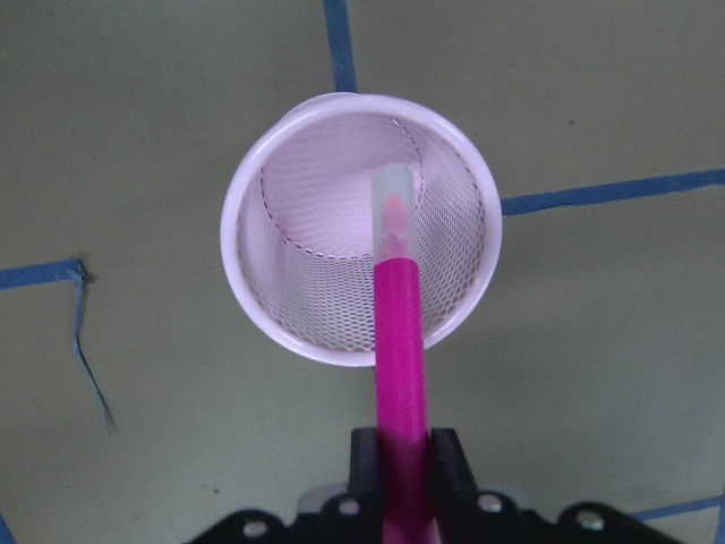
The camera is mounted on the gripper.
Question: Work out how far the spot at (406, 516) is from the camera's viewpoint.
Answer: 138 millimeters

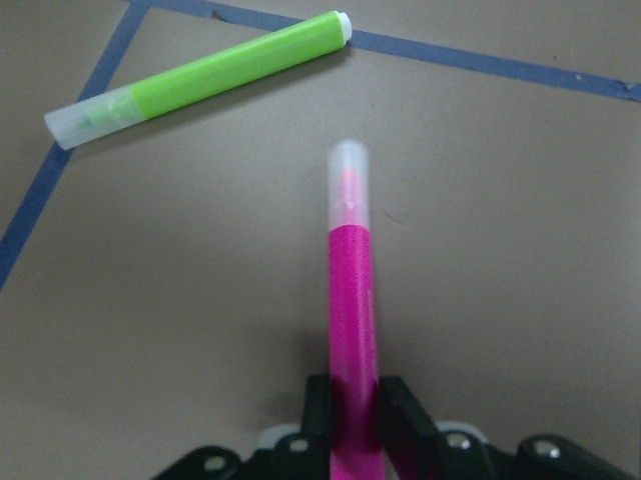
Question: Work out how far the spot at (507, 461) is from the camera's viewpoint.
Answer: 104 millimeters

